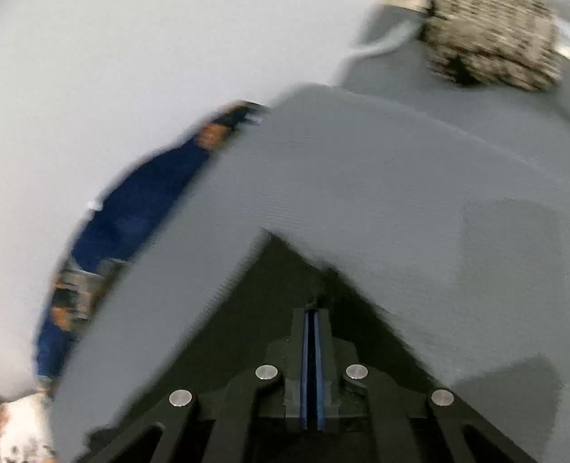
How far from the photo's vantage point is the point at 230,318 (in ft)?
0.911

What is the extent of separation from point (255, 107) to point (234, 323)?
1.351 feet

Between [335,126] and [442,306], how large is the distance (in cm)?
27.2

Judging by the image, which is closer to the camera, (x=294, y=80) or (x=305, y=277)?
(x=305, y=277)

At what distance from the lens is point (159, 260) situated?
1.419ft

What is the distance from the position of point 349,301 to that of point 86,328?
0.650 meters

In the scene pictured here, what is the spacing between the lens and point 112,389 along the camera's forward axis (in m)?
0.345

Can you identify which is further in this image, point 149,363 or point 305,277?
point 149,363

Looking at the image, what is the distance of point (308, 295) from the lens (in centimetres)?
23.8

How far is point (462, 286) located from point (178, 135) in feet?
1.785

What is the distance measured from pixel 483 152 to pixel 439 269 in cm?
13.3

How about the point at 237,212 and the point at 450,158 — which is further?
the point at 237,212

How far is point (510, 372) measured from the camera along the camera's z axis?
0.116 meters

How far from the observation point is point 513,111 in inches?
10.40

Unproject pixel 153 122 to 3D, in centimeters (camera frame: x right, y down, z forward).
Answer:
(-26.5, -21.8, 48.1)

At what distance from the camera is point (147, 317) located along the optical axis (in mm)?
377

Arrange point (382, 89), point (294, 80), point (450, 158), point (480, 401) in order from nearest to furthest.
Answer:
point (480, 401), point (450, 158), point (382, 89), point (294, 80)

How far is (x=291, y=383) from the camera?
0.241ft

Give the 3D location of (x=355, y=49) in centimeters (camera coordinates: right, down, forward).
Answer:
(15.5, -43.8, 54.7)

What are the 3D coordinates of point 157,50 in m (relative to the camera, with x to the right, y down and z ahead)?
(-0.251, -0.345, 0.408)

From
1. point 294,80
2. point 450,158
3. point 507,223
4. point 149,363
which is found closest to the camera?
point 507,223

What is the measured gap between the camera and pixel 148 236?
1.595 feet

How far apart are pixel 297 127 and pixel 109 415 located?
1.846ft
